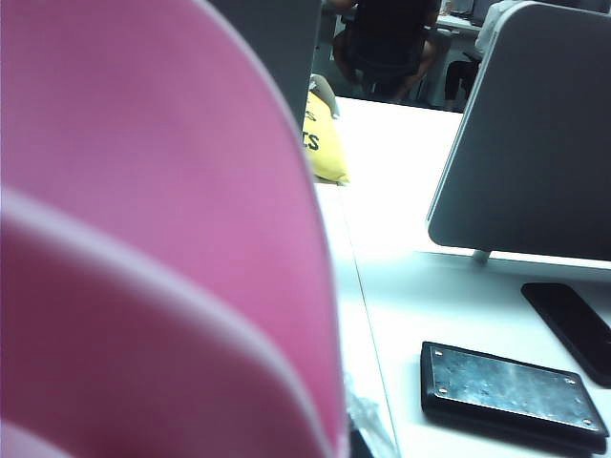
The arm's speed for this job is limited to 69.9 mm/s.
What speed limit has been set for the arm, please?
69.9 mm/s
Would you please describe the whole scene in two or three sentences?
A large, smooth pink object fills the left side of the view, very close to the camera. Beyond it is a bright white desk with a dark panel on a stand, a slim black device, a black box with a metallic top and a yellow bag-like item. People can be partly seen in the background of what looks like an office.
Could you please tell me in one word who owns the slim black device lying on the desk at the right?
Unknown
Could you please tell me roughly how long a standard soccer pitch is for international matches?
About 100 to 110 metres
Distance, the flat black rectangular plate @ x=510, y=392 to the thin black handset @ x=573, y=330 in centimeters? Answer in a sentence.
It's about 17 cm.
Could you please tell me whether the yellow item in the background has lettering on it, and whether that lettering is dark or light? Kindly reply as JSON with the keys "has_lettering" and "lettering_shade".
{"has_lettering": true, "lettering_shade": "dark"}
